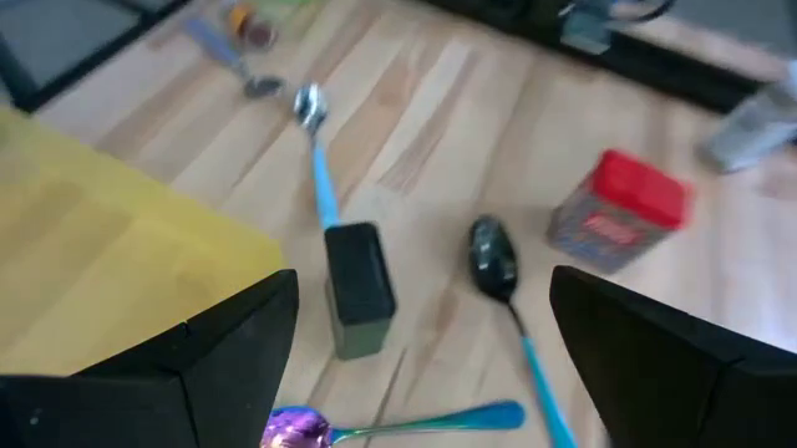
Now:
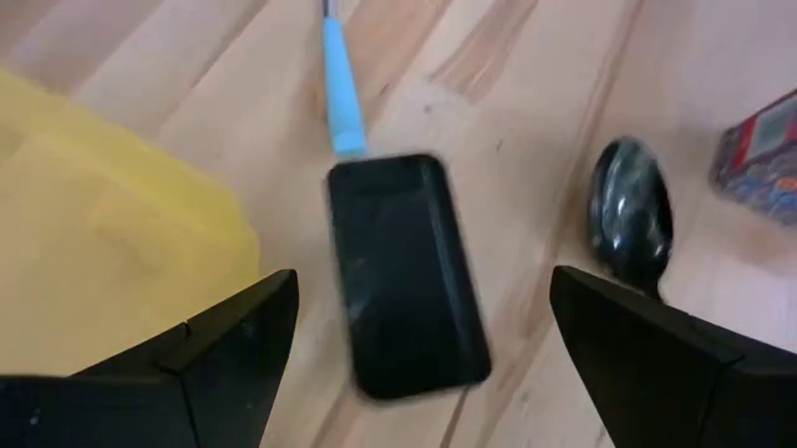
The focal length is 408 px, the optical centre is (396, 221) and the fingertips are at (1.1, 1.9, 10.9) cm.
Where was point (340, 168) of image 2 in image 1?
[329, 230]
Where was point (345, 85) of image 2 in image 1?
[327, 187]
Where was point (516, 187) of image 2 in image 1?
[429, 244]
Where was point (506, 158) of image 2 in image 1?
[423, 229]
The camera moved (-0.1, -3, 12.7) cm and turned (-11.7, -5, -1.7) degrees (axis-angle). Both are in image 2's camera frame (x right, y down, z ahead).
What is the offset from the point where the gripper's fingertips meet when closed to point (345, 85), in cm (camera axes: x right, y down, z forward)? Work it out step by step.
Same point in image 1: (327, 187)
Lens distortion: small
Without the rotation = (327, 187) rotated by (11.7, 5, 1.7) degrees = (364, 100)
Parallax in x = 364 - 345 = 19 px
Pixels from centre = 364 - 396 = -32 px
Depth = (focal length * move right - pixels from centre * move ahead) / parallax = (408 * (-0.1) - (-32) * 12.7) / 19 = (-40.8 - (-406.4)) / 19 = 365.6 / 19 = 19.2 cm
Right of the camera = (x - centre x) * depth / focal length = (345 - 396) * 19.2 / 408 = -2.4 cm
Down from the camera = (y - centre y) * depth / focal length = (85 - 221) * 19.2 / 408 = -6.4 cm
Offset = (right, down, depth) - fingertips = (-2.4, -6.4, 19.2) - (1.1, 1.9, 10.9) = (-3.5, -8.3, 8.3) cm
Between the fingers? no
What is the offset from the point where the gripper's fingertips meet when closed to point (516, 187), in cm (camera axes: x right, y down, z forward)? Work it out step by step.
Same point in image 1: (429, 244)
Lens distortion: small
Without the rotation = (429, 244) rotated by (11.7, 5, 1.7) degrees = (466, 162)
Parallax in x = 466 - 516 = -50 px
Pixels from centre = 466 - 396 = 70 px
Depth = (focal length * move right - pixels from centre * move ahead) / parallax = (408 * (-0.1) - 70 * 12.7) / (-50) = (-40.8 - 889) / (-50) = -929.8 / (-50) = 18.6 cm
Right of the camera = (x - centre x) * depth / focal length = (516 - 396) * 18.6 / 408 = 5.5 cm
Down from the camera = (y - centre y) * depth / focal length = (187 - 221) * 18.6 / 408 = -1.6 cm
Offset = (right, down, depth) - fingertips = (5.5, -1.6, 18.6) - (1.1, 1.9, 10.9) = (4.4, -3.5, 7.7) cm
Between the fingers? no
